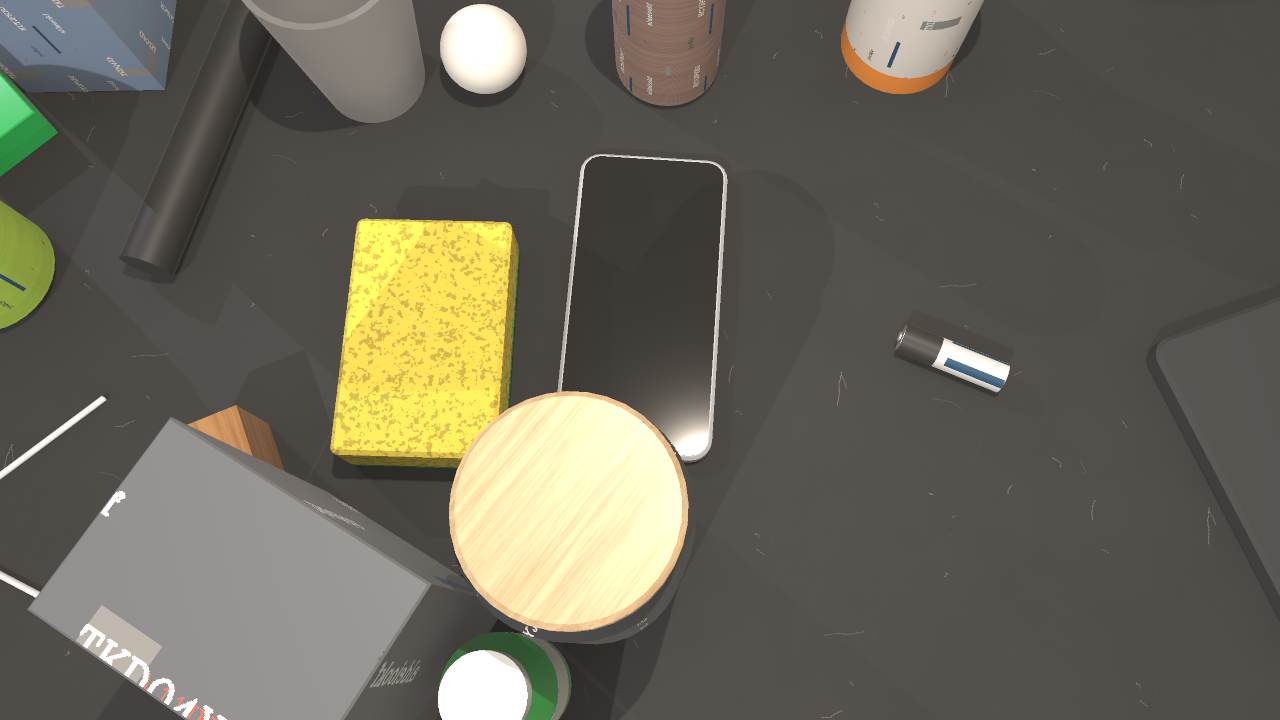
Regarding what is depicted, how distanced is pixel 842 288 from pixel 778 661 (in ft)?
0.580

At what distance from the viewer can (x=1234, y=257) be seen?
484 mm

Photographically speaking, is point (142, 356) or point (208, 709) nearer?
point (208, 709)

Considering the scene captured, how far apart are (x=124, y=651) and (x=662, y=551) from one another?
158 mm

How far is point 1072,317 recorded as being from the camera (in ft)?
1.564

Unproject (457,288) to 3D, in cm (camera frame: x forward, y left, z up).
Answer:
(44.9, 8.2, 3.2)

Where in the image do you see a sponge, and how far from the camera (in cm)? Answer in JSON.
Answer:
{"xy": [425, 341], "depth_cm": 44.2}

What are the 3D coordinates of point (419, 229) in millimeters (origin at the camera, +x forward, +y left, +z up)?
(457, 101, 60)

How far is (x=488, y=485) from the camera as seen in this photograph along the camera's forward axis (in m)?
0.306

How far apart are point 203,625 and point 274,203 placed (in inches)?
10.48

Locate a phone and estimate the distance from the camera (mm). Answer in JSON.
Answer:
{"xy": [648, 291], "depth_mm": 474}

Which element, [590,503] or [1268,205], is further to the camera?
[1268,205]

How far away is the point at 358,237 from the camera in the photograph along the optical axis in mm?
457

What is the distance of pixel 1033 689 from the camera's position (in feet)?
1.411

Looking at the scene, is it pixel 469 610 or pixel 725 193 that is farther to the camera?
pixel 725 193

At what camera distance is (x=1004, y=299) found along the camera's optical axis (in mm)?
480

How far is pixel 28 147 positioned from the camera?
0.503m

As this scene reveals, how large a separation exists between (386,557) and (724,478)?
198 millimetres

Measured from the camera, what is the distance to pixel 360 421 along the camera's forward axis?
43.3 cm
